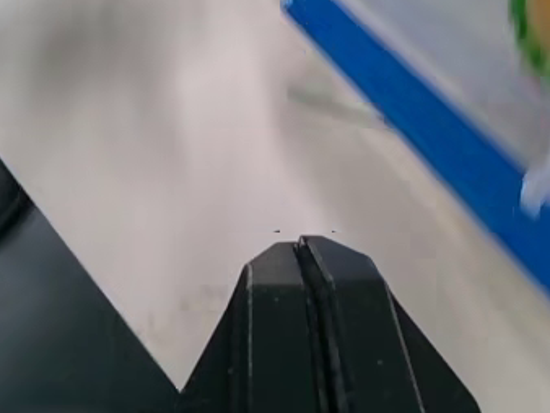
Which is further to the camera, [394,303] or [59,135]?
[59,135]

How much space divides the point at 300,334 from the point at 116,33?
1.112ft

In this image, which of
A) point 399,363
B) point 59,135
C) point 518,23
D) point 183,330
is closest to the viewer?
point 399,363

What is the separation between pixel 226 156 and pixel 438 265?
0.107 m

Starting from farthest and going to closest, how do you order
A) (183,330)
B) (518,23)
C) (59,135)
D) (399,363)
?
(59,135)
(183,330)
(518,23)
(399,363)

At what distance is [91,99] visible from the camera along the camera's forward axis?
1.110 feet

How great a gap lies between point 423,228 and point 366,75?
0.201 ft

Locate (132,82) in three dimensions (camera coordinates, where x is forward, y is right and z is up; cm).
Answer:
(33.6, -7.5, 6.5)

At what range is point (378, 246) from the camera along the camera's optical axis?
221 mm

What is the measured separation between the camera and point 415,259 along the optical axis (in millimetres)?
213

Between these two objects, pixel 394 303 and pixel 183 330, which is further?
pixel 183 330

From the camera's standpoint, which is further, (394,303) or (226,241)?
(226,241)

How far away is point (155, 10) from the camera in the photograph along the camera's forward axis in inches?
14.68

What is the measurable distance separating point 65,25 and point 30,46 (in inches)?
1.03

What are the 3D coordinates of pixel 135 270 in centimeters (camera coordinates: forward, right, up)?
(25.4, -5.5, -2.6)

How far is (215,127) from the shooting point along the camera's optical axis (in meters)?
0.290

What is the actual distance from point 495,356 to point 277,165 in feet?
0.380

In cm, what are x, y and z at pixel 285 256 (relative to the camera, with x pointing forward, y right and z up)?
(8.6, 0.1, -0.7)

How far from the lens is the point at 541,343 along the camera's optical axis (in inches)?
7.20

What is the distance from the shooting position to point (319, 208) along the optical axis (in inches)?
9.43

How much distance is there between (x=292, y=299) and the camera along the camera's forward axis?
0.240 ft

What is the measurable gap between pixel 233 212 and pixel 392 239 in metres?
0.067

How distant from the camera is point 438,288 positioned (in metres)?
0.204
